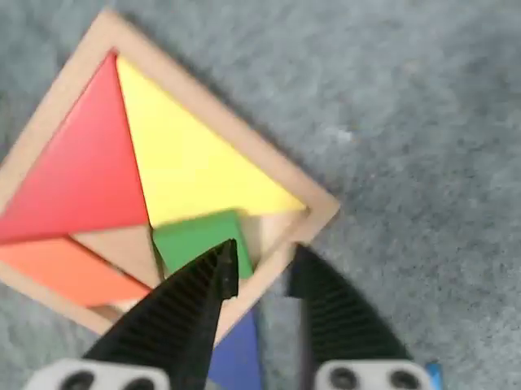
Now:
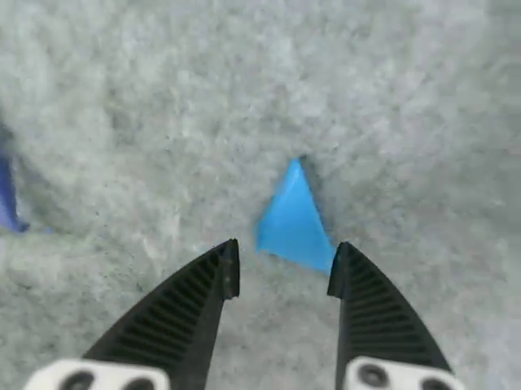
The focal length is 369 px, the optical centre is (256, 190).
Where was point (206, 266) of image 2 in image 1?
on the gripper
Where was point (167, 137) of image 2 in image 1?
hidden
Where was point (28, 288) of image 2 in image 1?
out of view
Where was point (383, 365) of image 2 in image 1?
on the gripper
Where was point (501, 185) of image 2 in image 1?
out of view
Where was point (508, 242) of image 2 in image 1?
out of view
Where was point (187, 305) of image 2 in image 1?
on the gripper
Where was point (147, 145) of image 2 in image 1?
hidden
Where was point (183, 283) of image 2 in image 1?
on the gripper
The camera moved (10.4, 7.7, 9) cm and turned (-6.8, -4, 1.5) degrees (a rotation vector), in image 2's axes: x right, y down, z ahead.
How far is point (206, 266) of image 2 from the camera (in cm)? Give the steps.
In image 1: it moves with the camera, so can't triangulate
Depth by eye ~ 11.2 cm
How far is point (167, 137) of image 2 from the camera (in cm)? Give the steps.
In image 1: hidden, so can't triangulate
Depth by eye ~ 11.9 cm
